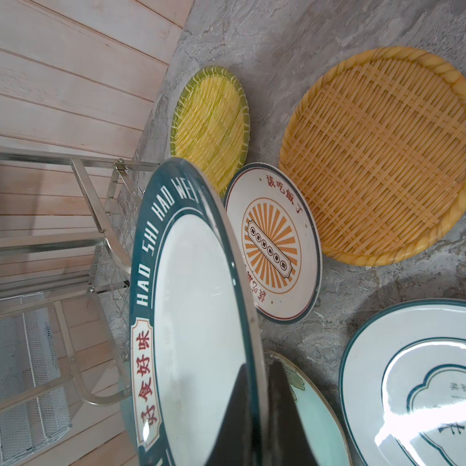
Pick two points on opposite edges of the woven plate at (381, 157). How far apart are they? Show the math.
Real span ≈ 17.6 cm
Edges: (341, 62), (435, 242)
Span in pixels = √((435 − 341)² + (242 − 62)²) = 203 px
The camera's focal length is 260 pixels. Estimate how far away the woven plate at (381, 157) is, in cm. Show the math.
Depth = focal length × real span ÷ span in pixels = 260 × 17.6 ÷ 203 = 22.5 cm
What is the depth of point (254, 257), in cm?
36.5
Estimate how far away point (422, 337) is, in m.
0.23
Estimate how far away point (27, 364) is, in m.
0.62
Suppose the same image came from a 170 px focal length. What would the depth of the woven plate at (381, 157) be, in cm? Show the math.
Depth = focal length × real span ÷ span in pixels = 170 × 17.6 ÷ 203 = 14.7 cm
